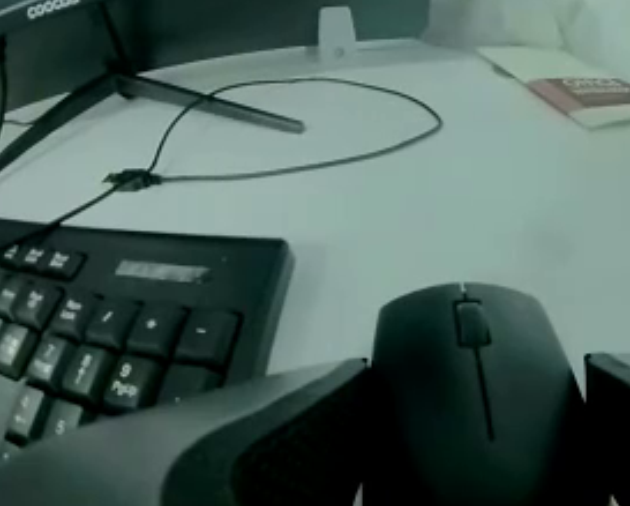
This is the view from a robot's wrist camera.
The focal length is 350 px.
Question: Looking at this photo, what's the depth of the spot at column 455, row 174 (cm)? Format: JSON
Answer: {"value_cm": 18.2}

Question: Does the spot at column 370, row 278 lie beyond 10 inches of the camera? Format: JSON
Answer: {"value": false}

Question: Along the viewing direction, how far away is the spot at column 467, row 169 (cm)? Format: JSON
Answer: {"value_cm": 18.3}

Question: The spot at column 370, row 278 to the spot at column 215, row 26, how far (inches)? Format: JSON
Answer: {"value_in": 12.7}

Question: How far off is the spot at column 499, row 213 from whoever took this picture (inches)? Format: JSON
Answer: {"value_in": 6.1}

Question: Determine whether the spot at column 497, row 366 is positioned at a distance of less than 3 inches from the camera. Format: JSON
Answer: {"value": false}

